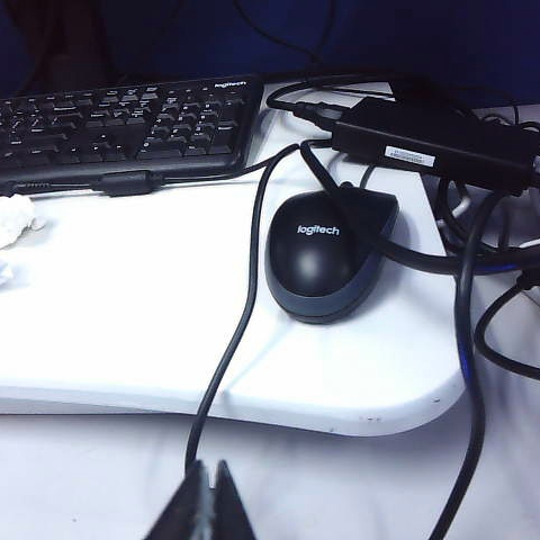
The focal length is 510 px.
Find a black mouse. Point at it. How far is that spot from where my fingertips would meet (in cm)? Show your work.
Where the fingertips would meet: pixel (209, 467), depth ≈ 9.6 cm
Black mouse: pixel (322, 269), depth ≈ 22.7 cm
Forward = object depth − fingertip depth = 22.7 − 9.6 = 13.1 cm
Right of the fingertips ≈ 3.8 cm
Down from the fingertips ≈ -3.7 cm
Straight-line distance = √(forward² + right² + down²) = √(13.1² + 3.8² + (-3.7)²) = 14.1 cm
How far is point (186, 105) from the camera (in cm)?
44.1
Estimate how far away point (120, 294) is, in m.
0.28
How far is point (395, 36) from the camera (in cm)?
54.5
